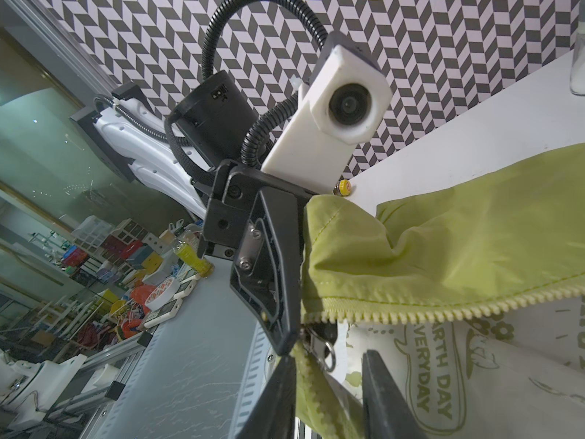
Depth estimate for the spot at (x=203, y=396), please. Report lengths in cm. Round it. 39cm
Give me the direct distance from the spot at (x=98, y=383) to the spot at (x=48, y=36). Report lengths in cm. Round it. 73cm
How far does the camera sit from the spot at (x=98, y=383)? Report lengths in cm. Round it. 63cm
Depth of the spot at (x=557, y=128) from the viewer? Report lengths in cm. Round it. 33cm
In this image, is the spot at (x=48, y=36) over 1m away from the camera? no
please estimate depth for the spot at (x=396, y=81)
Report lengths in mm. 523mm
